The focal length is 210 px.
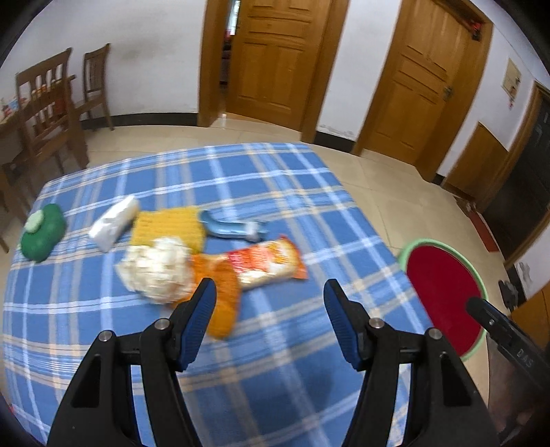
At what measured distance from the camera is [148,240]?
186 mm

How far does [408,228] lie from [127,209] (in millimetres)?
1422

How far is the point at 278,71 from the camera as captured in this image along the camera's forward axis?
1429 mm

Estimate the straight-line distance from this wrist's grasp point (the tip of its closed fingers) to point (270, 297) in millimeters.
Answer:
65

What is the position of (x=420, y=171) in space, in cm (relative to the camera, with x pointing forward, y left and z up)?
(178.1, -155.9, 59.9)

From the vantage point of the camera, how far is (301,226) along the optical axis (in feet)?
0.825

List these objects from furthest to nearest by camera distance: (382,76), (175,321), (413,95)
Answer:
(413,95) > (382,76) > (175,321)

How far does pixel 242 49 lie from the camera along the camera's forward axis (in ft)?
4.431

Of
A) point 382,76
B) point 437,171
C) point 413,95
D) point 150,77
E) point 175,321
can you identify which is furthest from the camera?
point 437,171

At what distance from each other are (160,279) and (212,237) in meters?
0.098

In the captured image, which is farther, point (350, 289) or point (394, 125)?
point (394, 125)

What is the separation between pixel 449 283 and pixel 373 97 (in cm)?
150.5

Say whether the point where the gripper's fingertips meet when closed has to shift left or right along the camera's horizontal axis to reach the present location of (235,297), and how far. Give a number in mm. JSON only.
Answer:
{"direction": "left", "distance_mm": 27}

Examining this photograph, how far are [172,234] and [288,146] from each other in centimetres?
28.0

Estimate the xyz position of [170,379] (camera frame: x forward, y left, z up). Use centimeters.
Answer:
(4.6, 3.1, -4.6)

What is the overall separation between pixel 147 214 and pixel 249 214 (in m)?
0.120

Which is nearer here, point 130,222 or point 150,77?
point 130,222

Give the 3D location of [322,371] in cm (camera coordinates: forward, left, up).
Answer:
(14.7, -4.3, -12.2)

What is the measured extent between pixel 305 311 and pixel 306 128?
1.660 metres

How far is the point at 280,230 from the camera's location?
0.242 metres

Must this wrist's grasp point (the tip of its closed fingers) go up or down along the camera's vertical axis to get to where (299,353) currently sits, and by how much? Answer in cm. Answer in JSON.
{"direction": "down", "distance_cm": 7.2}

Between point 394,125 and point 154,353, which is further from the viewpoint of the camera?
point 394,125

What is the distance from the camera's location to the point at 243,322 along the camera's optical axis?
169 millimetres

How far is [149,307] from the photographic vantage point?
0.159 m

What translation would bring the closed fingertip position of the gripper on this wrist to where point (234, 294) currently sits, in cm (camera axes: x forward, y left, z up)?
(1.6, 2.7, -1.4)

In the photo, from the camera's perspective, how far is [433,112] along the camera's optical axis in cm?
137.3

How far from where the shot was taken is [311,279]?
20.6 centimetres
